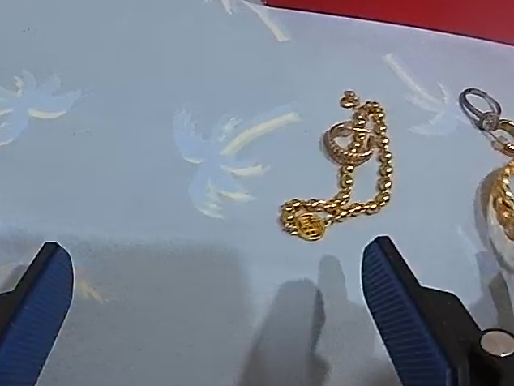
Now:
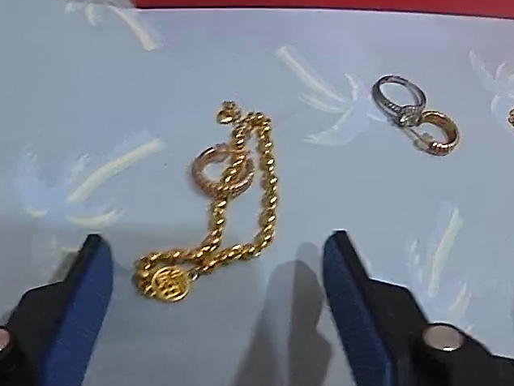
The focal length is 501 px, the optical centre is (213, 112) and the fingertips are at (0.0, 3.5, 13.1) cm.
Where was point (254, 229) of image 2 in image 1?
[374, 191]
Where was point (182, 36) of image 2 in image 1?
[305, 34]
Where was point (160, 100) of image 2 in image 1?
[292, 83]
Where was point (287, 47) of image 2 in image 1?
[392, 54]
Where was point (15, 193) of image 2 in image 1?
[173, 142]
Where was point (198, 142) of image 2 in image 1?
[326, 119]
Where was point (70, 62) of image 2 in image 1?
[213, 41]
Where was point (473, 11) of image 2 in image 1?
out of view
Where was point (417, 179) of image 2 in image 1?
[494, 172]
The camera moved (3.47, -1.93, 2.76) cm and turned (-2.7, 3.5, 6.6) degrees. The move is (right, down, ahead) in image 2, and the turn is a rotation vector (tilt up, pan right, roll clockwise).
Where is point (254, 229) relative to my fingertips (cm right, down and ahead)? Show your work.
Match in image 1: (374, 191)
Lens distortion: too large to triangulate
Depth by eye ≈ 13.7 cm
Right of the camera = (x − centre x) × depth / focal length = (254 − 213) × 13.7 / 501 = 1.1 cm
Down from the camera = (y − centre y) × depth / focal length = (229 − 112) × 13.7 / 501 = 3.2 cm
From the fingertips = (right, down, depth) − fingertips = (1.1, 3.2, 13.7) − (0.0, 3.5, 13.1) = (1.1, -0.3, 0.6) cm
Is that point where the fingertips would close? maybe
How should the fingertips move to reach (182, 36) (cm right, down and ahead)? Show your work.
Match in image 1: (305, 34)
Lens distortion: small
Corrected for the turn = (305, 34) rotated by (2.7, -3.5, -6.6) degrees = (264, 2)
Parallax in x = 264 − 182 = 82 px
Pixels from centre = 264 − 213 = 51 px
Depth = (focal length × move right − pixels from centre × move ahead) / parallax = (501 × 3.47 − 51 × 2.76) / 82 = (1738.47 − 140.76) / 82 = 1597.71 / 82 = 19.5 cm
Right of the camera = (x − centre x) × depth / focal length = (182 − 213) × 19.5 / 501 = -1.2 cm
Down from the camera = (y − centre y) × depth / focal length = (36 − 112) × 19.5 / 501 = -3.0 cm
From the fingertips = (right, down, depth) − fingertips = (-1.2, -3.0, 19.5) − (0.0, 3.5, 13.1) = (-1.2, -6.5, 6.4) cm
Is that point where the fingertips would close? no
